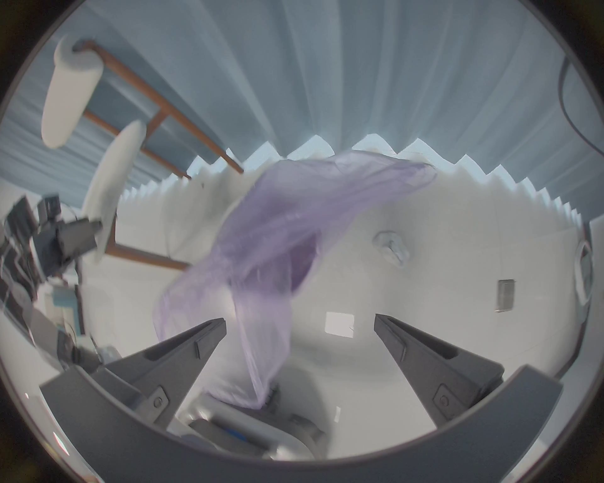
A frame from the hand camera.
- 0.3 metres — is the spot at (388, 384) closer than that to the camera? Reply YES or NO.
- NO
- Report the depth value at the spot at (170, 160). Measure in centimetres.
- ~59.2 centimetres
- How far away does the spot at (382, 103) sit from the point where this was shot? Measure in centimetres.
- ~37.3 centimetres
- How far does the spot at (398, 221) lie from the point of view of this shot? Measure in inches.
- ~19.2 inches
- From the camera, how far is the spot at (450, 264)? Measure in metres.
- ~0.421 metres
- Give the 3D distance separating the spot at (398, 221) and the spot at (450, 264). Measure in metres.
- ~0.228 metres
